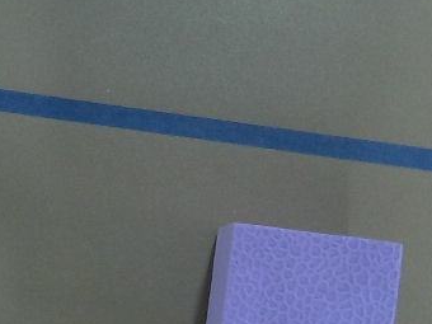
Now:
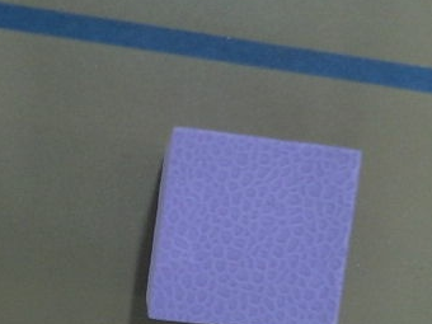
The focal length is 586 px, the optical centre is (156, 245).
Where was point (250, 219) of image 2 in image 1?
[304, 303]
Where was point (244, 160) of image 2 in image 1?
[298, 252]
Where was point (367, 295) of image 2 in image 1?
out of view
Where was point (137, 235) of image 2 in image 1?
[193, 306]
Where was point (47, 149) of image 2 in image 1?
[112, 228]
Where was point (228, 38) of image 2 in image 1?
[275, 128]
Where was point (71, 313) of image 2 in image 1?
out of view
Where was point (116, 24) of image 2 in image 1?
[174, 117]
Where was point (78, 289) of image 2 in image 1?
out of view
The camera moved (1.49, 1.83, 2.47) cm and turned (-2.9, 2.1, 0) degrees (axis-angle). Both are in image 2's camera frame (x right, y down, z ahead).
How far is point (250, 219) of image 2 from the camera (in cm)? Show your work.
In image 1: (304, 303)
Lens distortion: small
Corrected for the turn = (304, 303) rotated by (2.9, -2.1, 0) degrees = (281, 273)
Shift in y = 273 - 219 = 54 px
Pixels from centre = 273 - 245 = 28 px
Depth = (focal length * move down - pixels from centre * move ahead) / shift = (586 * 1.83 - 28 * 2.47) / 54 = (1072.38 - 69.16) / 54 = 1003.22 / 54 = 18.6 cm
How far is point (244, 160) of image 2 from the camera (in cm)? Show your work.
In image 1: (298, 252)
Lens distortion: small
Corrected for the turn = (298, 252) rotated by (2.9, -2.1, 0) degrees = (276, 222)
Shift in y = 222 - 160 = 62 px
Pixels from centre = 222 - 245 = -23 px
Depth = (focal length * move down - pixels from centre * move ahead) / shift = (586 * 1.83 - (-23) * 2.47) / 62 = (1072.38 - (-56.81)) / 62 = 1129.19 / 62 = 18.2 cm
